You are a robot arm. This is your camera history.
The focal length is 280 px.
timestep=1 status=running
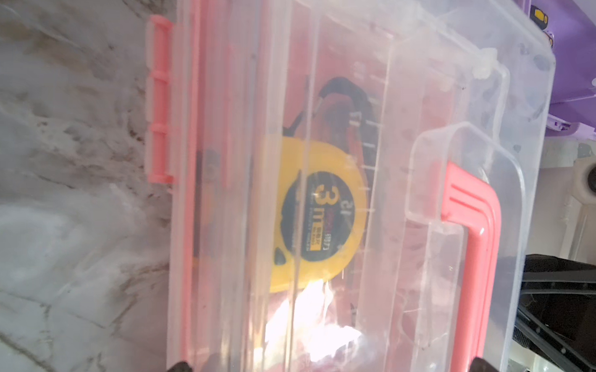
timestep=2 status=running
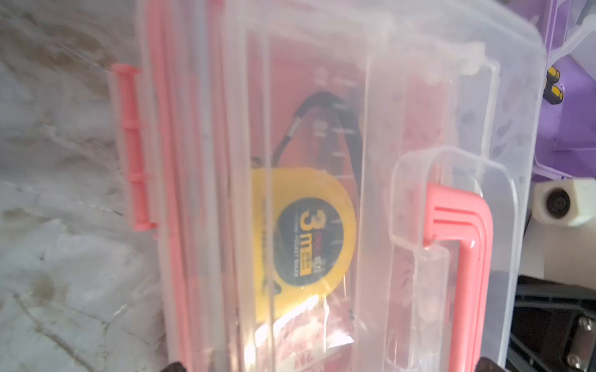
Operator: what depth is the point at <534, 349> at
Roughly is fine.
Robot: Depth: 15 cm.
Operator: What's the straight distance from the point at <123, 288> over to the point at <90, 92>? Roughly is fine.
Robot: Close to 10 cm.
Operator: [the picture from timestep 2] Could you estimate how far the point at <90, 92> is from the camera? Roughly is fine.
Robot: The depth is 15 cm.
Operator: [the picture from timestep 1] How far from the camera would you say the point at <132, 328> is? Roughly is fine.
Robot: The camera is 16 cm from the point at <132, 328>.
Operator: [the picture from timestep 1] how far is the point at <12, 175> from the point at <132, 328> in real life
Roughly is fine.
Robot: About 9 cm, straight-line.
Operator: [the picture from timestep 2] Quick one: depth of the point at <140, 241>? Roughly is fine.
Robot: Roughly 17 cm from the viewpoint.
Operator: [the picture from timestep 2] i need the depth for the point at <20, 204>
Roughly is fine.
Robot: Somewhere near 15 cm.
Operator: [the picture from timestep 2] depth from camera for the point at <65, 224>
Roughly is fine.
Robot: About 15 cm from the camera.
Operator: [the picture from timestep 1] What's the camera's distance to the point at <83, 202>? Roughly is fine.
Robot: Close to 15 cm.
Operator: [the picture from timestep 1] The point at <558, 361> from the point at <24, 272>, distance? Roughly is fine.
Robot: About 28 cm.
